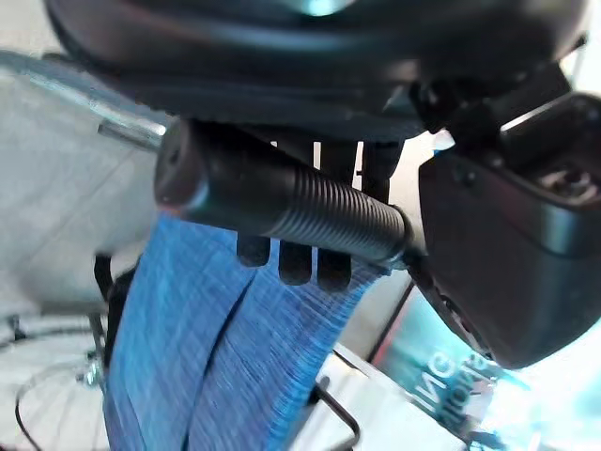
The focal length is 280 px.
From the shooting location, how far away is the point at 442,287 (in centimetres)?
8.6

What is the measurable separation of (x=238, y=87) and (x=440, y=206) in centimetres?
5.3

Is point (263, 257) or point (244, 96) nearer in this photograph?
point (244, 96)

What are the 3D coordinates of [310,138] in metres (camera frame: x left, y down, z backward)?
(0.001, -0.028, -0.083)

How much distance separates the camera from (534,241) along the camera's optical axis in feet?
0.17

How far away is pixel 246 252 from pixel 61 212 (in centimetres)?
69.3

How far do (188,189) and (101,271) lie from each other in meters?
0.80

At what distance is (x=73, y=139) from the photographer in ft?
1.90

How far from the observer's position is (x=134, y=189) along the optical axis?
688 millimetres

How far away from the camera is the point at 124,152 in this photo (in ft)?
2.13

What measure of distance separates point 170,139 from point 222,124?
1.6 cm

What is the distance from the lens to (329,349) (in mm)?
188

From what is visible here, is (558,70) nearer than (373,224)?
Yes

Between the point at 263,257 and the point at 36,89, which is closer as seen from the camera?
the point at 263,257

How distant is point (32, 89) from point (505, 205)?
0.76 m

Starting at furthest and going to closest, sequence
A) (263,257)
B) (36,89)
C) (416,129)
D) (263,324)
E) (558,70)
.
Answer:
(36,89) → (263,324) → (263,257) → (416,129) → (558,70)

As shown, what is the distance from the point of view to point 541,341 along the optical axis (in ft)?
0.20

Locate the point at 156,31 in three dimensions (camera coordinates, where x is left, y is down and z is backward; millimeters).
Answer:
(21, -28, -39)

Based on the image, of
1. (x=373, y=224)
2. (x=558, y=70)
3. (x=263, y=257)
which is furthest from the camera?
(x=263, y=257)

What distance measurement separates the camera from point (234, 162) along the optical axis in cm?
6.7

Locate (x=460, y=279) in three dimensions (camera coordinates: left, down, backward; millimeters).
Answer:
(-39, 12, -76)

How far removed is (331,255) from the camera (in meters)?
0.12
